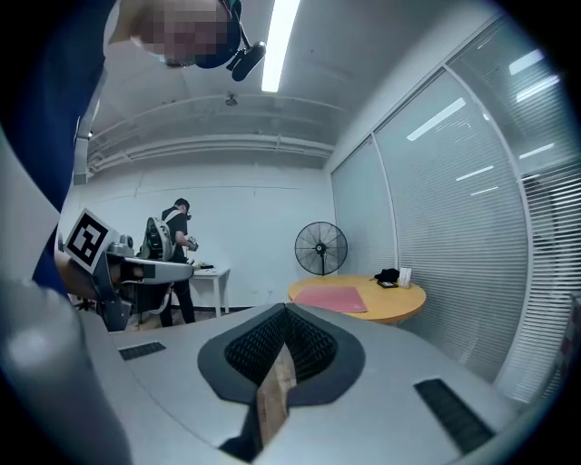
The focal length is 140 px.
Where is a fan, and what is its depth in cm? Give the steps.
Location: (321, 244)
Edge pixels: (295, 248), (347, 248)
Apparent size = 347 - 295 = 52 px
Actual size ≈ 74.8 cm
Depth = focal length · actual size / apparent size = 140 · 74.8 / 52 = 201.4 cm
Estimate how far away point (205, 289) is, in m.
1.837
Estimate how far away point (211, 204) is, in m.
2.018
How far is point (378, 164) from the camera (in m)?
1.233
